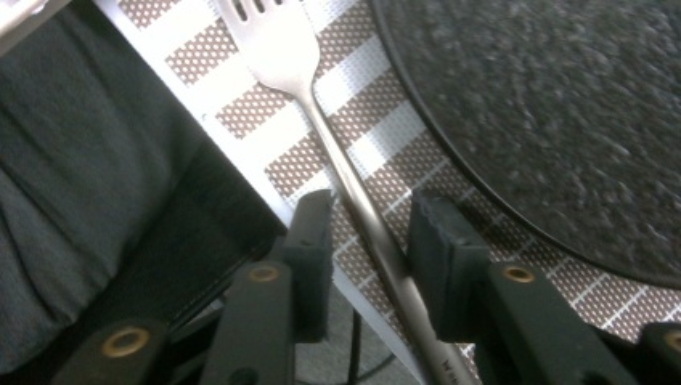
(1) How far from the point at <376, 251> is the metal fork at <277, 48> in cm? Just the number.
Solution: 7.0
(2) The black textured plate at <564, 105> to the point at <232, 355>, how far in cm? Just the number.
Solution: 11.0
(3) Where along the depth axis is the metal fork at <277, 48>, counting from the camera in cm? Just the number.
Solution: 10.8
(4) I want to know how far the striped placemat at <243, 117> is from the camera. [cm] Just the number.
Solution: 10.8
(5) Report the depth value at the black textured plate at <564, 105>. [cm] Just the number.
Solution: 10.3
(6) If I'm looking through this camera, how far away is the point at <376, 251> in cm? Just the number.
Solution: 10.9
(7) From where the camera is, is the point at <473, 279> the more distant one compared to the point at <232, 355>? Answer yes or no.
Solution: Yes
